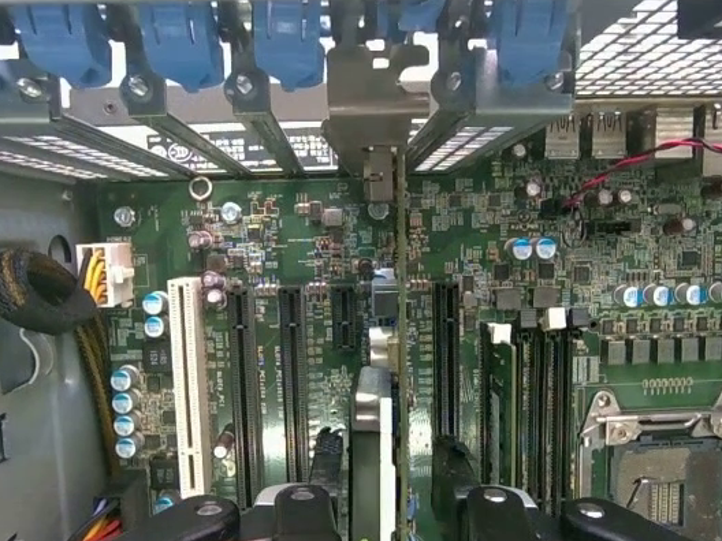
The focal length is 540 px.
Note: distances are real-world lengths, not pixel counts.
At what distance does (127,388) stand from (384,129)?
154mm

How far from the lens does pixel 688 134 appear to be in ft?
0.631

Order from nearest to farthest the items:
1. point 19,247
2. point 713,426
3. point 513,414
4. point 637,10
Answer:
1. point 637,10
2. point 19,247
3. point 513,414
4. point 713,426

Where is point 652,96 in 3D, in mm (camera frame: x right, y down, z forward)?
(98, -59, 181)

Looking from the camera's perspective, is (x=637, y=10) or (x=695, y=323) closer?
(x=637, y=10)

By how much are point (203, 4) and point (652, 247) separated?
20.0 cm

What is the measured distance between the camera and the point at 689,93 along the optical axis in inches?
7.03

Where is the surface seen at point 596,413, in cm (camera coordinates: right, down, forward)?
(9.9, 6.0, 22.3)

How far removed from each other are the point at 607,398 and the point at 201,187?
18.8cm

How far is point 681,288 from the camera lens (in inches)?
8.67

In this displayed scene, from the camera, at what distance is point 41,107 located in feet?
0.342

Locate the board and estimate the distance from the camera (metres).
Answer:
[610,254], 0.221 metres

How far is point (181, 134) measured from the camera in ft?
0.418

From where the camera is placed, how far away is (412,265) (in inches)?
8.59

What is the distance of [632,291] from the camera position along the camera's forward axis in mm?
220

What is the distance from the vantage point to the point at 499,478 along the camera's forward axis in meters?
0.219

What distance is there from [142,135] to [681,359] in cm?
22.0

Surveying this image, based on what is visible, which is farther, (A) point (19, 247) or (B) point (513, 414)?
(B) point (513, 414)
